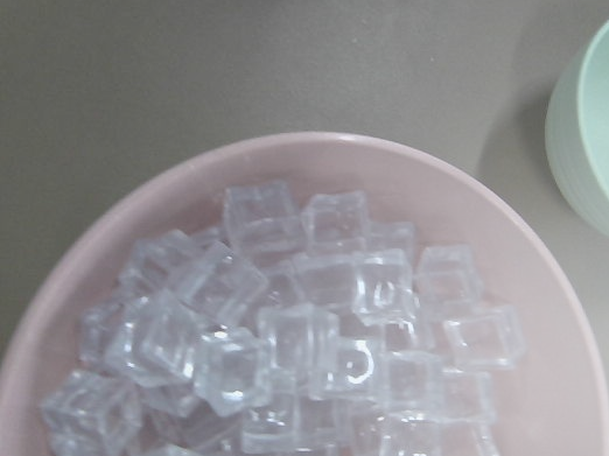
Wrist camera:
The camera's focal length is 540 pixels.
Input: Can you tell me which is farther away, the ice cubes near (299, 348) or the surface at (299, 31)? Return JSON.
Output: {"estimate": "surface at (299, 31)"}
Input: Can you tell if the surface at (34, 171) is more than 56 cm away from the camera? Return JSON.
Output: {"estimate": false}
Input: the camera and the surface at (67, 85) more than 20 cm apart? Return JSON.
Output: {"estimate": true}
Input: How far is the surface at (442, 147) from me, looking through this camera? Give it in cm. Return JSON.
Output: {"estimate_cm": 29.8}
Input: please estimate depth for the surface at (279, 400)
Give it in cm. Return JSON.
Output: {"estimate_cm": 19.2}
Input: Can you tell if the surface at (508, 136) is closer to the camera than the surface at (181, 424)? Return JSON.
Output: {"estimate": false}
